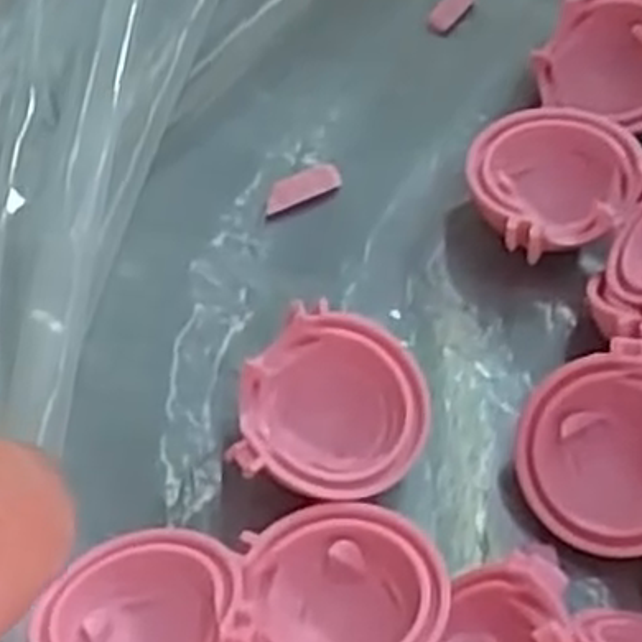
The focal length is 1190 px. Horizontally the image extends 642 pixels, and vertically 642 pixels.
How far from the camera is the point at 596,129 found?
0.214 metres

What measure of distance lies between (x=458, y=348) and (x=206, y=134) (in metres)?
0.064

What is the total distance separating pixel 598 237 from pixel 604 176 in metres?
0.017

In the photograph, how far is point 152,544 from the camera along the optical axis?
174 mm

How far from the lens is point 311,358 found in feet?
0.621

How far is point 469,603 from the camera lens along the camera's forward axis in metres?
0.172

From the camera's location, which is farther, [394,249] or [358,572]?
[394,249]

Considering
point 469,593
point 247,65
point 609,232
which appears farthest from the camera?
point 247,65

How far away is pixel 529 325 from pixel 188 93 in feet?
0.247

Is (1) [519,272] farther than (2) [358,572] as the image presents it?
Yes

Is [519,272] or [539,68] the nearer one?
[519,272]

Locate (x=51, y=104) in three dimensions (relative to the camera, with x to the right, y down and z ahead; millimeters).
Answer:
(-48, -39, 211)

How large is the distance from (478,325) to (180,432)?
0.055 m

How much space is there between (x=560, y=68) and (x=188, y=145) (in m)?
0.074

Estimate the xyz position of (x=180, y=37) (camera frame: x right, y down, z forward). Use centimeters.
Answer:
(-2.5, -5.1, 21.2)

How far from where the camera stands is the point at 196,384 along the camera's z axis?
0.199 m

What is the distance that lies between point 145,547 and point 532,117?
0.340 ft

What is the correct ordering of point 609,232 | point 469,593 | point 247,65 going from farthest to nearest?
1. point 247,65
2. point 609,232
3. point 469,593

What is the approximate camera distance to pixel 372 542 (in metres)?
0.175

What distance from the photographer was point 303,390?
18.9cm

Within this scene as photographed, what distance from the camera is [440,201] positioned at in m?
0.221

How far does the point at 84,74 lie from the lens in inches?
8.28

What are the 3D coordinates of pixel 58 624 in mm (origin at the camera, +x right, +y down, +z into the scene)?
(-37, 43, 165)
